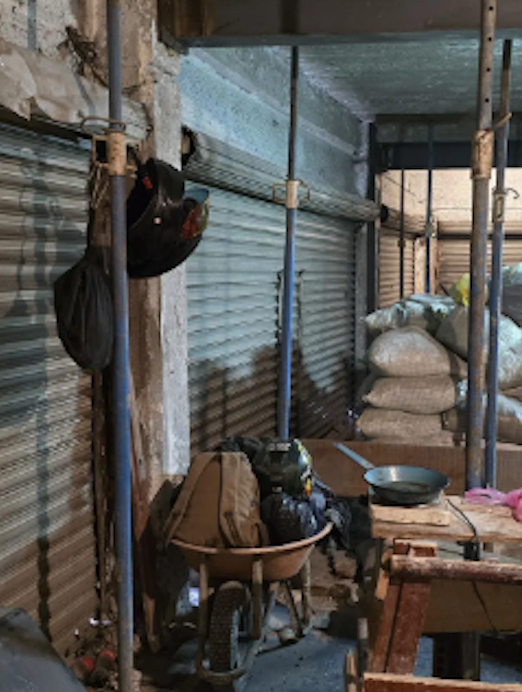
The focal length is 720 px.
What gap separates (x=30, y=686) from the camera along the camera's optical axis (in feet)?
9.34

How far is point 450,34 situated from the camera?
151 inches

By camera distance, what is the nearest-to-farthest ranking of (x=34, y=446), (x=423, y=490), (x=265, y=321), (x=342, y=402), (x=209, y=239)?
(x=423, y=490) → (x=34, y=446) → (x=209, y=239) → (x=265, y=321) → (x=342, y=402)

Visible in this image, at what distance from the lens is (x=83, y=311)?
305 centimetres

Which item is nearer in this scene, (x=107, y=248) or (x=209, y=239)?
(x=107, y=248)

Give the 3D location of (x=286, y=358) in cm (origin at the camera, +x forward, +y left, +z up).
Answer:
(489, -17, -9)

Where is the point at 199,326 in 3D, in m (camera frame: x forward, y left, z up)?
(4.84, 0.42, 0.13)

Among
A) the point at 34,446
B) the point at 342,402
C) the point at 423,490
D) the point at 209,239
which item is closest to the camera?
the point at 423,490

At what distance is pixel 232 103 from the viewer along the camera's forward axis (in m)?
5.36

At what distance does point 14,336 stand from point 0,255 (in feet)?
1.25

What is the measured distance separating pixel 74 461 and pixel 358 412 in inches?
218

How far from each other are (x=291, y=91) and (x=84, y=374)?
2261mm

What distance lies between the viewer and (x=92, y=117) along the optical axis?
3.24m

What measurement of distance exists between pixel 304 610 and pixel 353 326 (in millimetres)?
5324

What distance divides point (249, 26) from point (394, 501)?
2.70 m

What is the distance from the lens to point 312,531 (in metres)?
3.86

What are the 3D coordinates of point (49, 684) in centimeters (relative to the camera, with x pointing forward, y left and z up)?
(292, 85, -136)

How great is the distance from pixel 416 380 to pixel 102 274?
3263mm

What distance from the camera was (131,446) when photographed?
403 cm

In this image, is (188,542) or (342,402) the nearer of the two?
(188,542)

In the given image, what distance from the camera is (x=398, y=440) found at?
18.2 feet

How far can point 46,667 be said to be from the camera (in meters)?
2.97

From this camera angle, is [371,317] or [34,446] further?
[371,317]
